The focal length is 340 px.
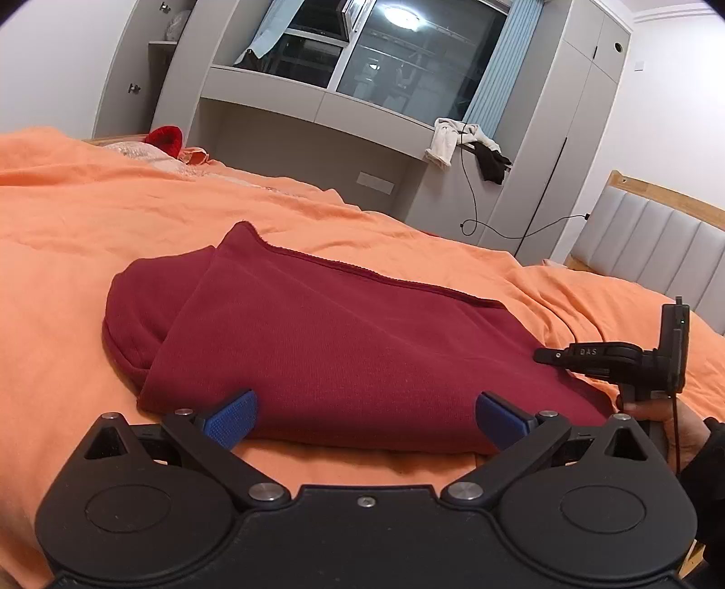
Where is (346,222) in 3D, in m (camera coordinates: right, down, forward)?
(-0.051, -0.178, 0.641)

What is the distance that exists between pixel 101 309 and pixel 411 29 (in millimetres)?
2896

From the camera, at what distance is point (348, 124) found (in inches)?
63.32

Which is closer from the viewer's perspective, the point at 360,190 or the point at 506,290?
the point at 506,290

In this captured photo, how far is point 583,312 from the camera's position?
0.59m

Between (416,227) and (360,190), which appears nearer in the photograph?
(416,227)

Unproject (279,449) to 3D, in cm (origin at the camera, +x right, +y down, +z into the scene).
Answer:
(-4.8, 7.0, 16.0)

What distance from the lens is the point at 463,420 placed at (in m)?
0.17

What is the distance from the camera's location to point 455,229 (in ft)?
6.30

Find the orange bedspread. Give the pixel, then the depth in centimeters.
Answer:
(113, 235), 26.1 centimeters

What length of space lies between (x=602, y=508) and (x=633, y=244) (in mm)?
1570

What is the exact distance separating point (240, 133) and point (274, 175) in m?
0.41

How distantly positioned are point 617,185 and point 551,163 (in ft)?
1.80

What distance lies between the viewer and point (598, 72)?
1.42 metres

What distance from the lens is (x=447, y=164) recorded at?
5.396ft

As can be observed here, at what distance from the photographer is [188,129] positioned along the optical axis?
1474 millimetres

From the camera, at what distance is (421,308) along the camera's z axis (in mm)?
372

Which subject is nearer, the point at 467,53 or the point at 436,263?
the point at 436,263
